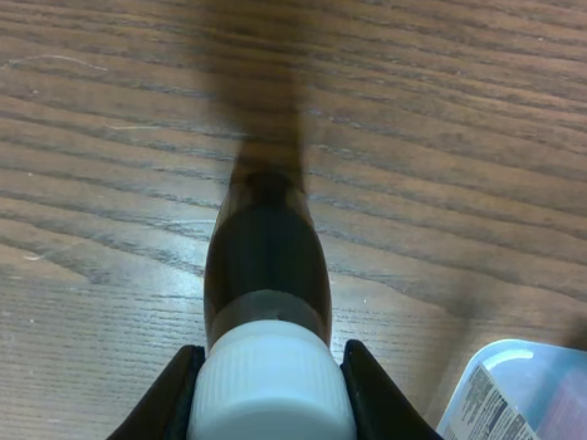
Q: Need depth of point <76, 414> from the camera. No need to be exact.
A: ~20 cm.
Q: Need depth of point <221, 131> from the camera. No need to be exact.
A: ~16 cm.
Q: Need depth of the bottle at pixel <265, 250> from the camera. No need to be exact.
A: ~11 cm.
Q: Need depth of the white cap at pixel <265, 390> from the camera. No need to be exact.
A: ~7 cm.
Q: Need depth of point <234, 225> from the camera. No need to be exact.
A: ~12 cm.
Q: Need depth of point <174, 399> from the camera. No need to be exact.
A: ~7 cm.
